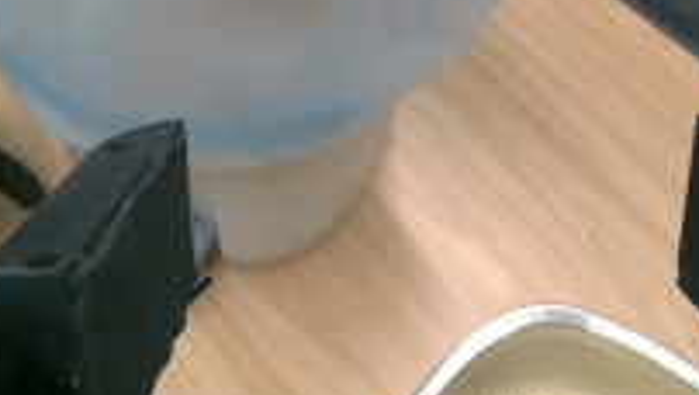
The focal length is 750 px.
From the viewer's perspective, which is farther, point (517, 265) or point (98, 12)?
point (517, 265)

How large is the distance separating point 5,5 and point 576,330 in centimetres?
23.6

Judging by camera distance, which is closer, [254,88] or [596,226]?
[254,88]

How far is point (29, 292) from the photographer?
6.7 cm

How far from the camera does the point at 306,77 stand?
281 millimetres

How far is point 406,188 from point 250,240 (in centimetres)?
10.7

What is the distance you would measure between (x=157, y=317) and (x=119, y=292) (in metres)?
0.01

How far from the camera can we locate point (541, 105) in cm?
49.2

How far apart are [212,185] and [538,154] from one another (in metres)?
0.22

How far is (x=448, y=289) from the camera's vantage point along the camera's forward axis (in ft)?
1.34

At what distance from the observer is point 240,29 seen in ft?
0.83

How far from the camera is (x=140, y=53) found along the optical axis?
263 millimetres

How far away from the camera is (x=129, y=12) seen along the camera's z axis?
0.25m

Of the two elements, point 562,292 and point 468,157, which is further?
point 468,157

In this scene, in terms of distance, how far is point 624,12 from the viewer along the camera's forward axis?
1.830ft

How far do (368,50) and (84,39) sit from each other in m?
0.10

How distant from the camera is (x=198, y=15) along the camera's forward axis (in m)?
0.25

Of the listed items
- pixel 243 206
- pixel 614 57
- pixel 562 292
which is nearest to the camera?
pixel 243 206

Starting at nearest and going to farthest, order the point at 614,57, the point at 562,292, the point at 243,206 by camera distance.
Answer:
1. the point at 243,206
2. the point at 562,292
3. the point at 614,57

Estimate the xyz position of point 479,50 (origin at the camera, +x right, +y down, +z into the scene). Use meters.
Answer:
(0.092, -0.104, 0.520)

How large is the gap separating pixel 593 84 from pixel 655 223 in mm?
114

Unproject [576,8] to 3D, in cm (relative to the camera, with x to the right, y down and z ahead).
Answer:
(17.3, -14.3, 55.5)

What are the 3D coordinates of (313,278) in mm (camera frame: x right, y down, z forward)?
(-19, 42, 406)
